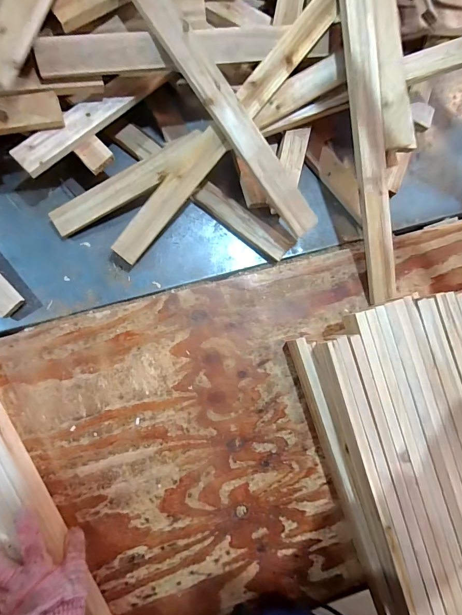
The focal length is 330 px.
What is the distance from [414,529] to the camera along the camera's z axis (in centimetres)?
43.8

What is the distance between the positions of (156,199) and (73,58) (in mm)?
205

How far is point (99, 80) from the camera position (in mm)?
459

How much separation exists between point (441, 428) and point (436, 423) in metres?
0.010

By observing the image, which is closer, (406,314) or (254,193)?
(406,314)

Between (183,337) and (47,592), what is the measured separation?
13.69 inches

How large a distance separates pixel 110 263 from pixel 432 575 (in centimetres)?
62.7

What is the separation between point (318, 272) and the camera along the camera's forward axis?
0.543 meters

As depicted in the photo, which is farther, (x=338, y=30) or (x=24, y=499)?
(x=338, y=30)

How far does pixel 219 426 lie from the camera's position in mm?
490

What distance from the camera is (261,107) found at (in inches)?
19.39

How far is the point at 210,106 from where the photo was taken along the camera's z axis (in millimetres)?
455

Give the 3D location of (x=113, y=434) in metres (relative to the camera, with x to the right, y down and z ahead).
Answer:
(-0.175, 0.188, 0.469)

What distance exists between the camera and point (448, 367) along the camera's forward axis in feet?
1.551

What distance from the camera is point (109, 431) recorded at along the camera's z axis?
468 millimetres

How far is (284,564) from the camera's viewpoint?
480 millimetres

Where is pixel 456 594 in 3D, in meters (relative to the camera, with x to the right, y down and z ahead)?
(0.297, 0.381, 0.439)

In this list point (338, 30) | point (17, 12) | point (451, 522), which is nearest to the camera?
point (17, 12)

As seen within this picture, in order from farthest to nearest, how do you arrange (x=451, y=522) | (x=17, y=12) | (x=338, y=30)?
(x=338, y=30) > (x=451, y=522) > (x=17, y=12)

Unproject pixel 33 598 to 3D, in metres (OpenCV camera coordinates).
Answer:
(-0.230, 0.339, 0.358)

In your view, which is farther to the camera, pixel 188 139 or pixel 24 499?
pixel 188 139

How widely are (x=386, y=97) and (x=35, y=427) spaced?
2.290 ft

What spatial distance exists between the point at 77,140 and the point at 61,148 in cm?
2.7
